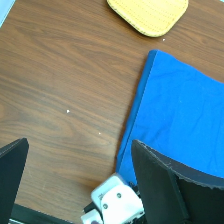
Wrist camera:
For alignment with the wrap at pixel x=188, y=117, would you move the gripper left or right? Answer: right
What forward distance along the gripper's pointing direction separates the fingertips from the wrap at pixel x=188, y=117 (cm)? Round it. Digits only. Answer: 17
